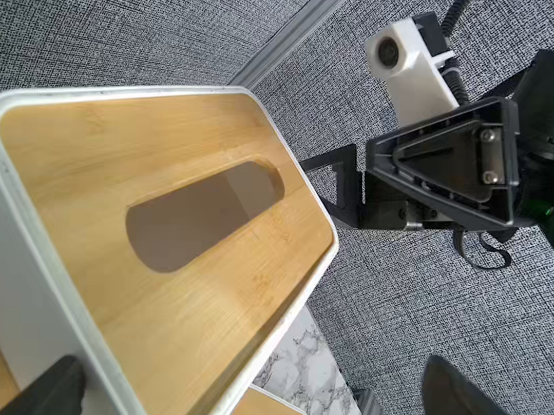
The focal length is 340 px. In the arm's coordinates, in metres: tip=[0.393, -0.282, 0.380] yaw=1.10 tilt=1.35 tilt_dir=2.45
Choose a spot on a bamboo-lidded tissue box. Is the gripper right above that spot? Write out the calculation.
Bamboo-lidded tissue box: pixel (110, 236)
Going straight down, the gripper lands at: (187, 393)
Offset right in the picture: about -0.039 m
Offset up in the picture: about 0.034 m
Picture right, in the arm's axes = (cos(yaw), sin(yaw)) = (cos(1.10), sin(1.10)) = (0.454, 0.891)
Picture up, in the arm's axes = (-sin(yaw), cos(yaw)) = (-0.891, 0.454)
Move = offset right * picture right + offset up * picture up = -0.039 * (0.454, 0.891) + 0.034 * (-0.891, 0.454) = (-0.048, -0.019) m
Goal = tip + move = (0.393, -0.282) + (-0.048, -0.019) = (0.345, -0.301) m
Length of the move = sqrt((-0.048)^2 + (-0.019)^2) = 0.052 m
Lined up (within 0.02 m)? 0.052 >= 0.02, so no
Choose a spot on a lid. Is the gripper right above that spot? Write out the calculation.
Lid: pixel (107, 157)
Going straight down, the gripper lands at: (187, 393)
Offset right in the picture: about -0.049 m
Offset up in the picture: about 0.061 m
Picture right, in the arm's axes = (cos(yaw), sin(yaw)) = (cos(1.10), sin(1.10)) = (0.454, 0.891)
Picture up, in the arm's axes = (-sin(yaw), cos(yaw)) = (-0.891, 0.454)
Move = offset right * picture right + offset up * picture up = -0.049 * (0.454, 0.891) + 0.061 * (-0.891, 0.454) = (-0.077, -0.016) m
Goal = tip + move = (0.393, -0.282) + (-0.077, -0.016) = (0.316, -0.298) m
Length of the move = sqrt((-0.077)^2 + (-0.016)^2) = 0.079 m
Lined up (within 0.02 m)? 0.079 >= 0.02, so no
